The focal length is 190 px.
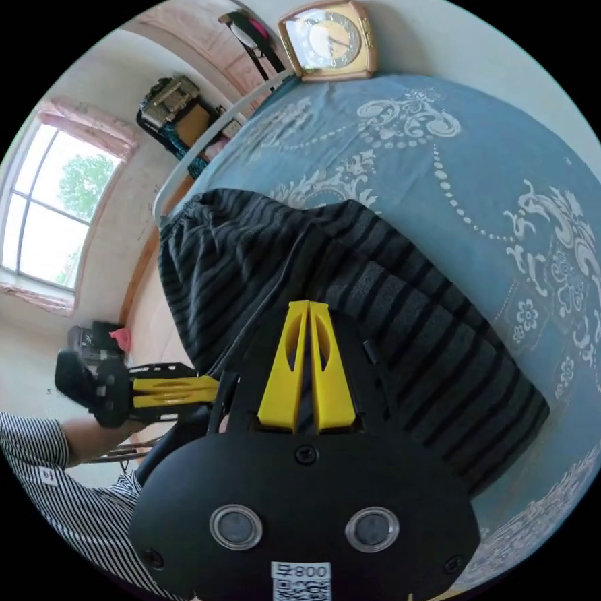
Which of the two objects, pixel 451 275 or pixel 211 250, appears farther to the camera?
pixel 211 250

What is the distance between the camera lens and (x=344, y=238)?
0.25 metres

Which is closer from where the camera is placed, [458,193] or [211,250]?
[458,193]

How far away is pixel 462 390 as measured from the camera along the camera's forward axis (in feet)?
0.45

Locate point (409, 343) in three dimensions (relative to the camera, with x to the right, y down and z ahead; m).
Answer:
(0.115, 0.045, 0.175)

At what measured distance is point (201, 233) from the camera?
0.38m

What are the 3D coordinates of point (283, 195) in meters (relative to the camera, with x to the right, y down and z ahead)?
(-0.038, -0.223, 0.371)

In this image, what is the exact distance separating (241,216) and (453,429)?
0.47 metres

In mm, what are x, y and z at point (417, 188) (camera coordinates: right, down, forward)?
(185, -181, 239)

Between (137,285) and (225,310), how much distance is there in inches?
143.08

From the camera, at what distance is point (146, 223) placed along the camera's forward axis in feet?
7.47

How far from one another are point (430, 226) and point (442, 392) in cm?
21.8

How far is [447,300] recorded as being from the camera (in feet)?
0.54

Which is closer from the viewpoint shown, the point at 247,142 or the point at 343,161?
the point at 343,161

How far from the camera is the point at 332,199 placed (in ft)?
1.01

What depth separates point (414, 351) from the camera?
0.17m

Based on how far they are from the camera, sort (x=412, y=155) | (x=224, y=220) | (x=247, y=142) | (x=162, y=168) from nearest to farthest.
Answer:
(x=412, y=155) < (x=224, y=220) < (x=247, y=142) < (x=162, y=168)

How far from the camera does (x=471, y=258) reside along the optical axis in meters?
0.19

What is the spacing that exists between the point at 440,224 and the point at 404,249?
0.09 metres

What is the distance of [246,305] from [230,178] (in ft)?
1.51

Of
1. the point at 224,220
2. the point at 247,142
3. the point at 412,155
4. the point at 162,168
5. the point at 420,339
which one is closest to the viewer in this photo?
the point at 420,339

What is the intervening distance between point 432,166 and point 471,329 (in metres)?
0.28

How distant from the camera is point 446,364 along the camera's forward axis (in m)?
0.15
